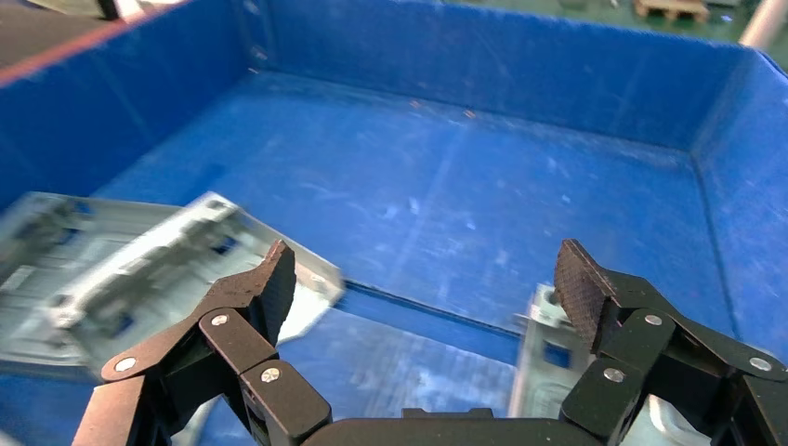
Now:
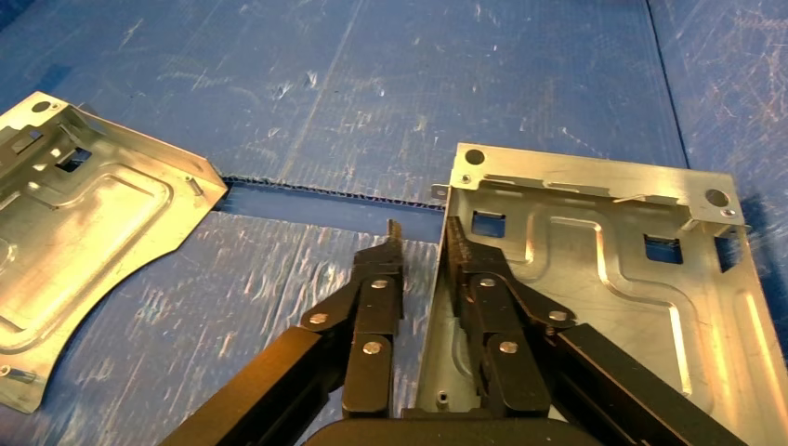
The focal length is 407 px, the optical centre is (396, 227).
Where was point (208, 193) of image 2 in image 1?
[329, 292]
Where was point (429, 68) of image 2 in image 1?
[510, 209]
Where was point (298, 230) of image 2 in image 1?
[397, 335]
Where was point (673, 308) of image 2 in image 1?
out of view
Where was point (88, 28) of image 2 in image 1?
[240, 137]
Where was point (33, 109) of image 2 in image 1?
[207, 205]
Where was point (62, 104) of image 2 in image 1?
[231, 205]
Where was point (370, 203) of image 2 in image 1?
[457, 321]
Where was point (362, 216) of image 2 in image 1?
[450, 330]
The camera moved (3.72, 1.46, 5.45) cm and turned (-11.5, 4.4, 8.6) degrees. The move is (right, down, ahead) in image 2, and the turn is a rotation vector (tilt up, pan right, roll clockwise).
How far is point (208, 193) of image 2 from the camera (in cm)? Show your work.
Match in image 1: (329, 292)
Lens distortion: small
With the camera's turn undone = (329, 292) rotated by (11.5, -4.4, -8.6) degrees = (302, 222)
Disparity in x = 302 - 208 = 94 px
Pixels from centre = 302 - 396 = -94 px
Depth = (focal length * move right - pixels from centre * move ahead) / disparity = (407 * 3.72 - (-94) * 5.45) / 94 = (1514.04 - (-512.3)) / 94 = 2026.34 / 94 = 21.6 cm
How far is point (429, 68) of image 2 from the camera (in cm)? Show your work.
Match in image 1: (510, 209)
Lens distortion: small
With the camera's turn undone = (510, 209) rotated by (11.5, -4.4, -8.6) degrees = (470, 112)
Disparity in y = 112 - 68 = 44 px
Pixels from centre = 112 - 227 = -115 px
Depth = (focal length * move down - pixels from centre * move ahead) / disparity = (407 * 1.46 - (-115) * 5.45) / 44 = (594.22 - (-626.75)) / 44 = 1220.97 / 44 = 27.7 cm
